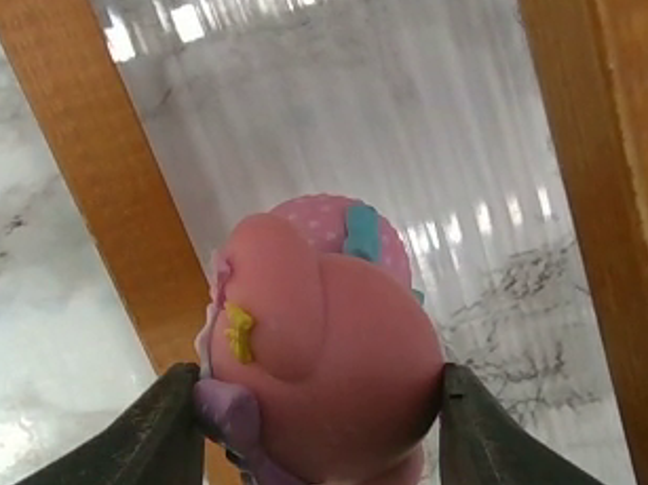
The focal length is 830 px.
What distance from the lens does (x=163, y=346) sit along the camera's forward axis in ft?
0.65

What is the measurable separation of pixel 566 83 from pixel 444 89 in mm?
168

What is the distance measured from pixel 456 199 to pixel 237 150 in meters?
0.07

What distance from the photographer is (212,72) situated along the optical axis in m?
0.21

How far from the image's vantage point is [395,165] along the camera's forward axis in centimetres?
23.1

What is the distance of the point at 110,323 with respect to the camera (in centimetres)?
21.6

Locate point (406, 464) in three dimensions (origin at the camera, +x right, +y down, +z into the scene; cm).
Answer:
(1.5, 4.0, 14.7)

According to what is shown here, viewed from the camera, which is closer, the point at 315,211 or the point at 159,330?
the point at 315,211

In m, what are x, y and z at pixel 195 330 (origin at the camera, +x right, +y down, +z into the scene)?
(-0.031, 0.021, 0.198)

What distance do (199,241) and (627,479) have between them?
6.92 inches

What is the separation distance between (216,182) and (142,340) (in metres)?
0.05

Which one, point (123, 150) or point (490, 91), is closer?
point (123, 150)

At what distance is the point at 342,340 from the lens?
0.13 metres

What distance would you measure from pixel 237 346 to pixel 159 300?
0.07 metres

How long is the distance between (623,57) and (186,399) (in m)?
0.09

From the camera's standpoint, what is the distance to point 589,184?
0.227 feet

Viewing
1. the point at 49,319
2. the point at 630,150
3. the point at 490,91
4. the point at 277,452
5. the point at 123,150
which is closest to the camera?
the point at 630,150

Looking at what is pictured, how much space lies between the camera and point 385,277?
14.2 cm

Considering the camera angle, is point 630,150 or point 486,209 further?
point 486,209

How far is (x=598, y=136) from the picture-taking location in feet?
0.22

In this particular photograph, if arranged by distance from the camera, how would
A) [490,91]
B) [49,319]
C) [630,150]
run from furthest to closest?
[490,91] > [49,319] > [630,150]

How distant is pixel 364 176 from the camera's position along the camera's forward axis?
0.752ft

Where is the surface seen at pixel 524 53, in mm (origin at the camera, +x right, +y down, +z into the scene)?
(57, -54, 236)
